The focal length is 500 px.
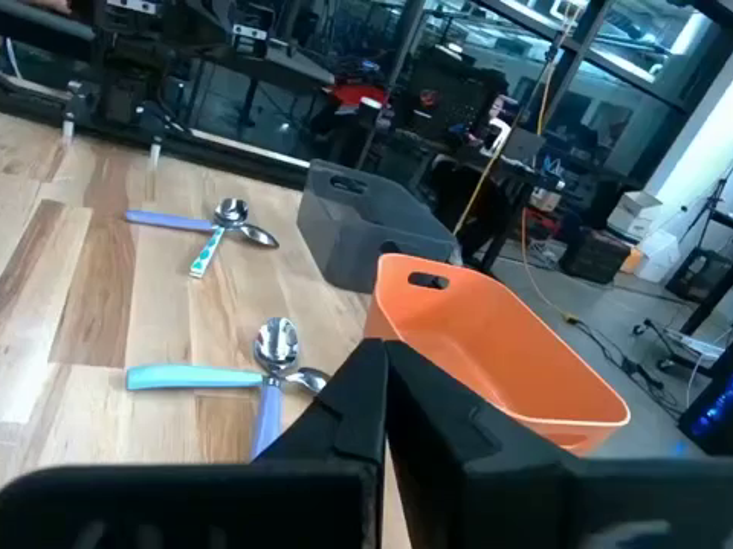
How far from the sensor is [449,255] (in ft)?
1.837

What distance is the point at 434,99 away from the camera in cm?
230.4

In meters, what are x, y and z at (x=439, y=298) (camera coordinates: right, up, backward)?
(0.069, -0.023, -0.482)

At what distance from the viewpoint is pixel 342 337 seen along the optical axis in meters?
0.446

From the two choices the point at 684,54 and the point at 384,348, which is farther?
the point at 684,54

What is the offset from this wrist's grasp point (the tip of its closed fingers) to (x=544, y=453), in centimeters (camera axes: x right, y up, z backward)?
(1.6, -0.3, 5.0)

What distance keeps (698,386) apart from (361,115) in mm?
2607

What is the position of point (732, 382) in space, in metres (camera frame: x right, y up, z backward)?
(1.747, -0.516, -2.435)

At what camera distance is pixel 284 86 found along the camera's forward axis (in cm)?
107.9

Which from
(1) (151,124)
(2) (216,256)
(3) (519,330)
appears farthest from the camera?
(1) (151,124)

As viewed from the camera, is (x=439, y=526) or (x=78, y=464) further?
(x=78, y=464)

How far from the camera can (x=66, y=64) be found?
916 mm

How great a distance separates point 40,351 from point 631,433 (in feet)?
8.482

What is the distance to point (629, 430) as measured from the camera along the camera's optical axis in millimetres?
2360

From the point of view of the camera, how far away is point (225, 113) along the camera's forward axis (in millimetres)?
3565

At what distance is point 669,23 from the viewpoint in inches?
169.48

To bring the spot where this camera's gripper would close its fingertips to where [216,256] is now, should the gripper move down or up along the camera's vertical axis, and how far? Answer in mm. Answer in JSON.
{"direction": "up", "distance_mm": 36}

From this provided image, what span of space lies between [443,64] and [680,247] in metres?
4.023

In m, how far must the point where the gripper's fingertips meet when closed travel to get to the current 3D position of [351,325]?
0.363

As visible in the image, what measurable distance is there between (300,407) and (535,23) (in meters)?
4.168

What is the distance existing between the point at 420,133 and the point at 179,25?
6.611 feet

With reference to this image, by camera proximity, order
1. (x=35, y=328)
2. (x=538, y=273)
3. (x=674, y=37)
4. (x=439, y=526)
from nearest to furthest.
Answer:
(x=439, y=526) < (x=35, y=328) < (x=538, y=273) < (x=674, y=37)

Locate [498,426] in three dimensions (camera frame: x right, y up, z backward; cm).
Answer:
(1.8, -2.0, -6.7)

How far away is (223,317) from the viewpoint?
0.400 metres

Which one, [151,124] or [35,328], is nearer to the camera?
[35,328]

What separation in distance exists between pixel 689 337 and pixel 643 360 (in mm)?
445

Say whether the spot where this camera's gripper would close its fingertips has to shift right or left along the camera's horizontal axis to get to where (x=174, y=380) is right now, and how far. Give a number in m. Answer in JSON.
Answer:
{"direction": "left", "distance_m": 0.125}
